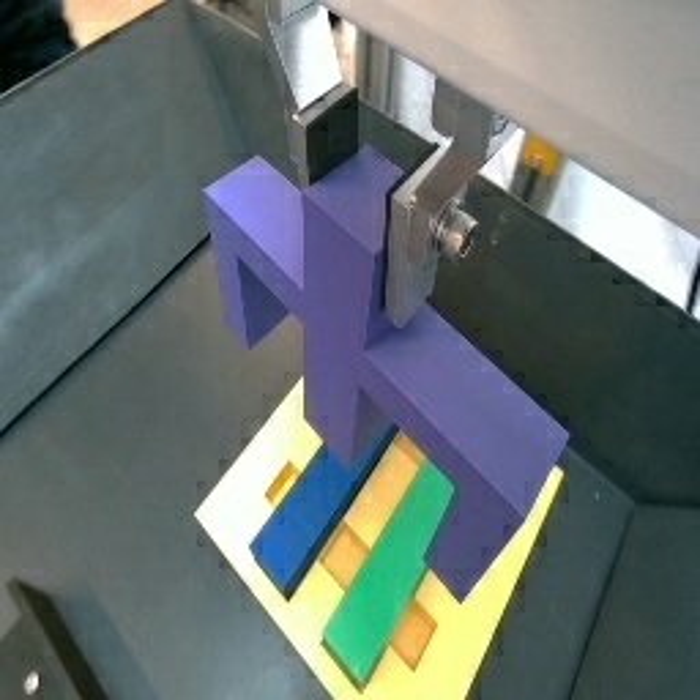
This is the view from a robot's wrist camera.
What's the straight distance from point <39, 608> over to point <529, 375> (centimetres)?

My estimate is 47.8 cm.

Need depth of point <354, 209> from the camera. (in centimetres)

Approximately 13.5 cm.

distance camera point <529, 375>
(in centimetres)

It's 44.5 cm away.

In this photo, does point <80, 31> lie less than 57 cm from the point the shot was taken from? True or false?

false

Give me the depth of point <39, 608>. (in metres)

Maybe 0.351 m.

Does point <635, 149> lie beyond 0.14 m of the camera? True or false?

false

